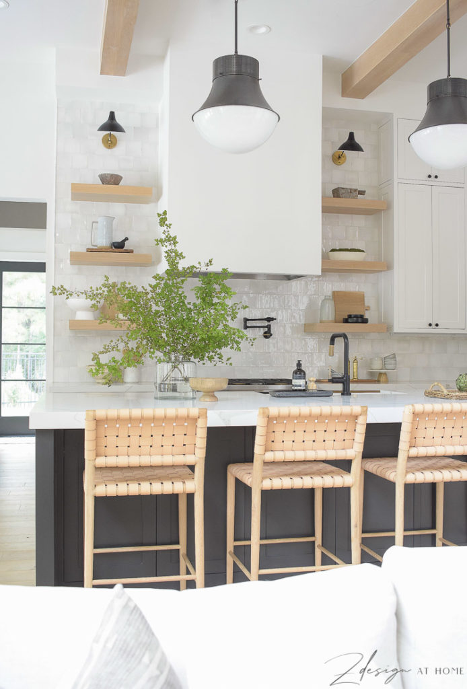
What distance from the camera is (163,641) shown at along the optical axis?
1061 mm

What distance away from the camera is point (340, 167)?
5.26 meters

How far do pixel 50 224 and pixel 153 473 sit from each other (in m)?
2.91

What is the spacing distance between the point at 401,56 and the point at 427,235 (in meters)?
1.48

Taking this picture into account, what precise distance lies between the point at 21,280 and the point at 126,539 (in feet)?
21.7

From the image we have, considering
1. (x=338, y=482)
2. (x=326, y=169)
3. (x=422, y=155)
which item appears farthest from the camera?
(x=326, y=169)

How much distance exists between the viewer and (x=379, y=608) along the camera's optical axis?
107cm

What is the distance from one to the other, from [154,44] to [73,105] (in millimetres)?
818

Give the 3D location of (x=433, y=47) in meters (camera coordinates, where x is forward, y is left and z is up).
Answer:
(4.37, -1.40, 2.08)

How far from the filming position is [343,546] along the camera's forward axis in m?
2.93

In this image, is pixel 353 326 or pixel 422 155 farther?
pixel 353 326

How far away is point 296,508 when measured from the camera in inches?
114

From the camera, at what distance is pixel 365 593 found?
1.08 m

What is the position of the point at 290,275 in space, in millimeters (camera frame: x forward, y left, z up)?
(4645, -423, 514)

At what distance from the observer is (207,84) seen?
4.31m

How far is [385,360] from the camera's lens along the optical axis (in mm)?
5223

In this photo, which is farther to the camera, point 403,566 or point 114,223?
point 114,223

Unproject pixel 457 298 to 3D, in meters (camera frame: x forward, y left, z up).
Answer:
(5.15, -1.85, 0.38)

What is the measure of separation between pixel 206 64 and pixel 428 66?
172 centimetres

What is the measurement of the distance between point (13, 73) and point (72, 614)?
4.76 metres

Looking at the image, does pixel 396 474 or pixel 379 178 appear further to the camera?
pixel 379 178

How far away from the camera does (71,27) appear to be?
4172 mm

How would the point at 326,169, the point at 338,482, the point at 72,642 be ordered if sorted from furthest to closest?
1. the point at 326,169
2. the point at 338,482
3. the point at 72,642
